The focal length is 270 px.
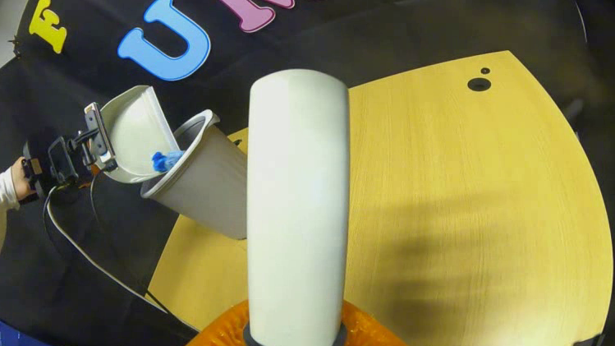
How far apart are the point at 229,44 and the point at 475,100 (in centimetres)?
60.5

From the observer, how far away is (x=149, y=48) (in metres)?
0.60

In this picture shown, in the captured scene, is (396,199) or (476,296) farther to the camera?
(396,199)

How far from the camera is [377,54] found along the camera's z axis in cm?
58.7

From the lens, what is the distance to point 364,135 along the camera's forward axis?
0.55m

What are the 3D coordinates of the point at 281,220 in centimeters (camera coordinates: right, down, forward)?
(-0.8, 1.7, 8.3)

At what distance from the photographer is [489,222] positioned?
0.943 ft

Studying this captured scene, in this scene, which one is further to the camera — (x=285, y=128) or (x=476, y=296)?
(x=476, y=296)

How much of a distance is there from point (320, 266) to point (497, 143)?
42.6 cm

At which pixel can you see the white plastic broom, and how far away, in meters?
(296, 220), 0.083 meters

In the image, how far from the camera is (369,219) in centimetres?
41.0

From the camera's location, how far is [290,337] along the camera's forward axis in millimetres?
80

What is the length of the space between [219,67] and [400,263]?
0.70 meters

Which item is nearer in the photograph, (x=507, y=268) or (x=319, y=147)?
(x=319, y=147)

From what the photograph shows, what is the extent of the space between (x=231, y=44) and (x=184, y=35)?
142mm

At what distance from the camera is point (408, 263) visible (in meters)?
0.33

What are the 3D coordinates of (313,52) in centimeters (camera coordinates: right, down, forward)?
(1.9, -34.9, 60.5)

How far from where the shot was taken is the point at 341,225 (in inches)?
3.48
